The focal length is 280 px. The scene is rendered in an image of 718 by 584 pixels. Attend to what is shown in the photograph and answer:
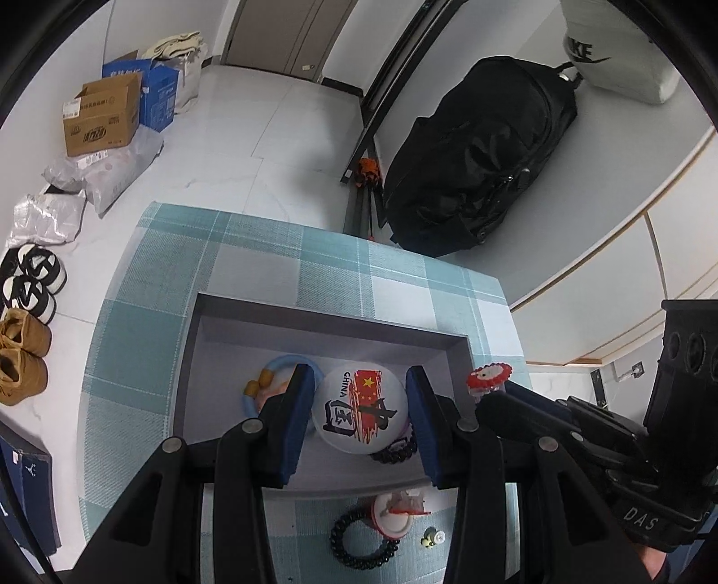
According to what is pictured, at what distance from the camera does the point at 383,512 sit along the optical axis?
14.8 cm

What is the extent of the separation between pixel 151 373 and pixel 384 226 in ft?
2.85

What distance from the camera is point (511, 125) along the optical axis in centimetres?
28.9

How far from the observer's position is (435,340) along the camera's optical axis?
0.634 ft

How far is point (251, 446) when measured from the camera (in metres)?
0.07

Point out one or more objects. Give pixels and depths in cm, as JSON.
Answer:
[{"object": "checked cloth", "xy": [278, 252], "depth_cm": 23.8}, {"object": "grey box", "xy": [332, 330], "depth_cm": 17.0}]

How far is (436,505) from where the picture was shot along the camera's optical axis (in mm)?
176

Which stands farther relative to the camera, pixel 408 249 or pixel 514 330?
pixel 408 249

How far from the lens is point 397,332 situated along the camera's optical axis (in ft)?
0.58

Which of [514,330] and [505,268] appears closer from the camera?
[514,330]

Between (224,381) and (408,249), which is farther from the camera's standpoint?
(408,249)

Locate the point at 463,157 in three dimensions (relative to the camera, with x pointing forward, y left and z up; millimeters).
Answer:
(363, -163, 232)

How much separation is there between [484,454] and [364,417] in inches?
2.24

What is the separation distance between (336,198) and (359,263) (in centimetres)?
81.2

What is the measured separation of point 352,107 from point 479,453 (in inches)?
85.20

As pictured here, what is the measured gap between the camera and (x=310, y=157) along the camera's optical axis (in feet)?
3.53

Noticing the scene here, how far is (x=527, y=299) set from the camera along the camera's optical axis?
432 millimetres

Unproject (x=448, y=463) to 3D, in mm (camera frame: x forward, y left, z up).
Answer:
(66, -26, -44)
